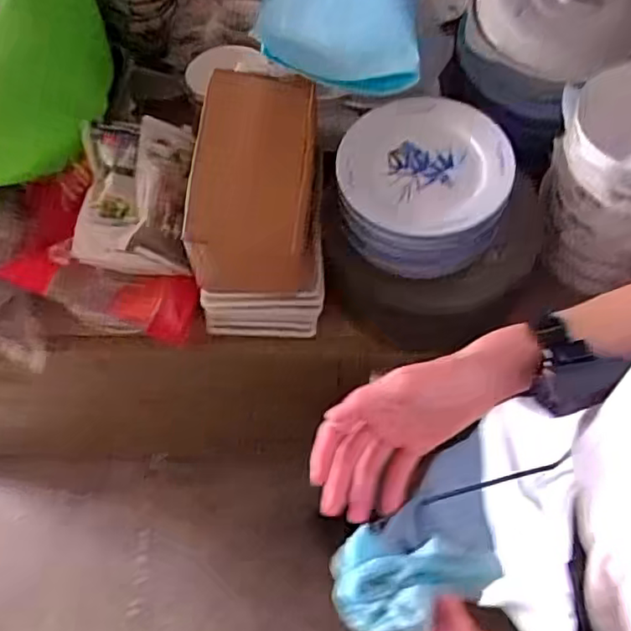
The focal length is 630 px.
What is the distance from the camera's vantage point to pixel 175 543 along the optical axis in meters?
1.575

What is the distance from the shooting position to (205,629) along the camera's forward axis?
150.8 cm

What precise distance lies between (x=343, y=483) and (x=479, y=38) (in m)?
0.641

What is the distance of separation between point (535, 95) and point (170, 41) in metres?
0.582

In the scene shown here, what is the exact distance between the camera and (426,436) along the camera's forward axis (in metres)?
0.506

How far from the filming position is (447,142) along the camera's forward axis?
29.11 inches

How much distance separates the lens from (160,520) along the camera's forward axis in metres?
1.582

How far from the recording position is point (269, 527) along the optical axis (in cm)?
159.3

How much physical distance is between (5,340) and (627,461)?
0.777 m

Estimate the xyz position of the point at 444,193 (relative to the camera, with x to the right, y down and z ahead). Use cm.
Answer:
(14.7, -13.9, 71.4)

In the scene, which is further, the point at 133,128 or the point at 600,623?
the point at 133,128

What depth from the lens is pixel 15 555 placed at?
1.692 m

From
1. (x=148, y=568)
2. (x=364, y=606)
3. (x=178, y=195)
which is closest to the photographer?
(x=364, y=606)

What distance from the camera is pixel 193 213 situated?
0.734 metres

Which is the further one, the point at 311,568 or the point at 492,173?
the point at 311,568

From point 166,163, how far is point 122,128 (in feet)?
0.303

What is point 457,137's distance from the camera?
0.743m

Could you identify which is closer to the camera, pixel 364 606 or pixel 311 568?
pixel 364 606

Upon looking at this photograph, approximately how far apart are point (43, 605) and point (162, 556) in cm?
32.7

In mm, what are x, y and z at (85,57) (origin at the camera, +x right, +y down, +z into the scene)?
(-360, -405, 987)

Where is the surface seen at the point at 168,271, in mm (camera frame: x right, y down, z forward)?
(-186, -56, 797)

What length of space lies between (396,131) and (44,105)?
610mm

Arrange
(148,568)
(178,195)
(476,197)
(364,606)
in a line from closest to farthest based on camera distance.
(364,606) → (476,197) → (178,195) → (148,568)
